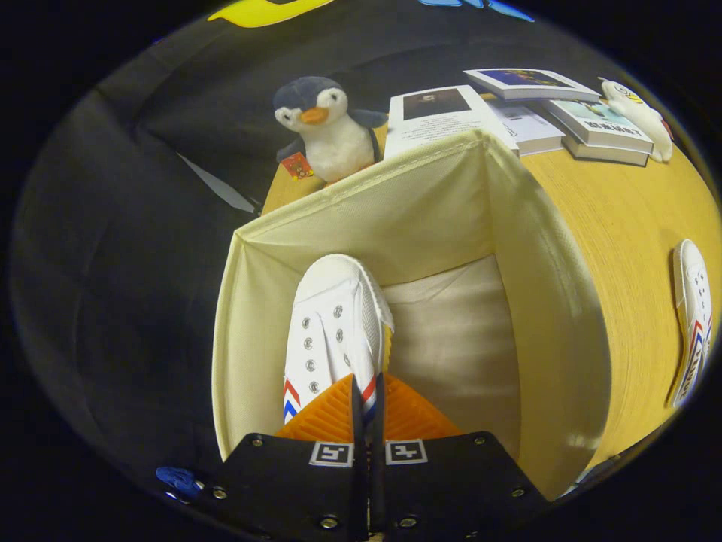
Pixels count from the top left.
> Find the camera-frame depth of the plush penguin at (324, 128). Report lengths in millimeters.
287
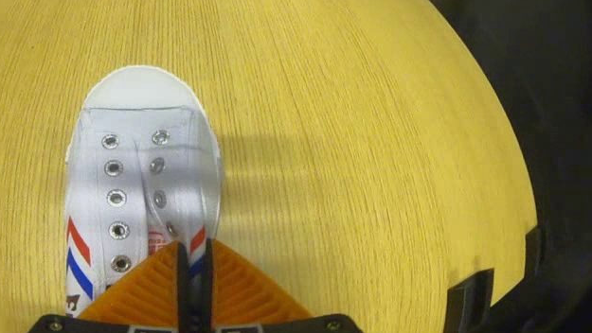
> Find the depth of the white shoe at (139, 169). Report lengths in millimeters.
139
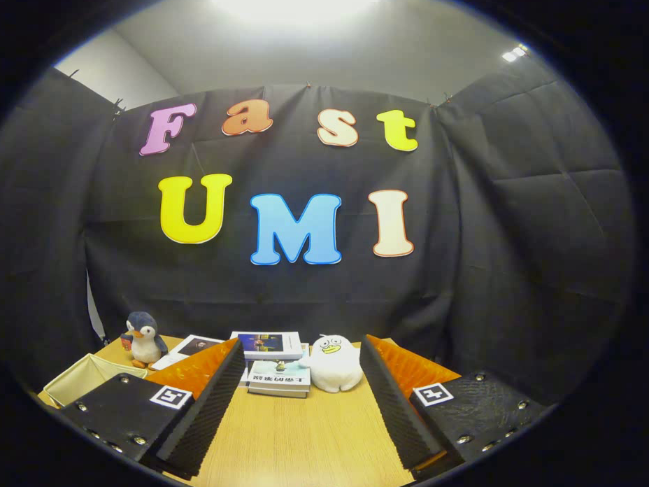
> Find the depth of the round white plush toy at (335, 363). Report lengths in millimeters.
529
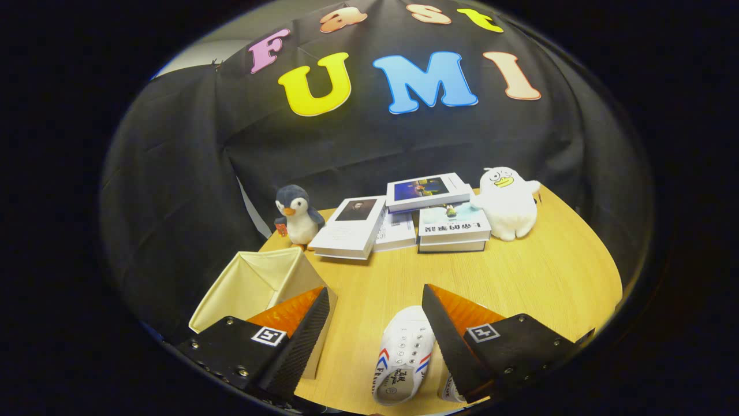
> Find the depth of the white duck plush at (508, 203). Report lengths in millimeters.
366
